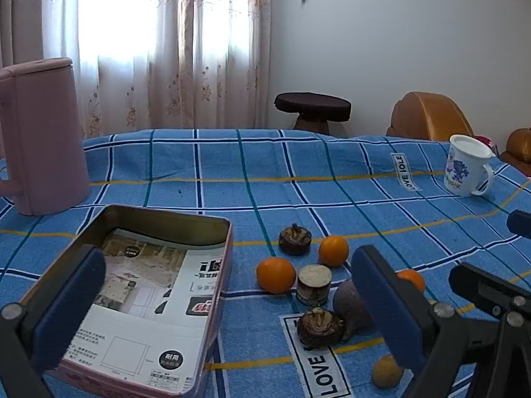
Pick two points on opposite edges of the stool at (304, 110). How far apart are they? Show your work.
True size ≈ 58.7 cm
Endpoints: (274, 105), (349, 119)
Size in pixels = sqrt((349 - 274)^2 + (119 - 105)^2) = 76 px
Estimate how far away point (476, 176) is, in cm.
41.3
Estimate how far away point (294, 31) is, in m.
2.465
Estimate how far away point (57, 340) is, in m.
0.065
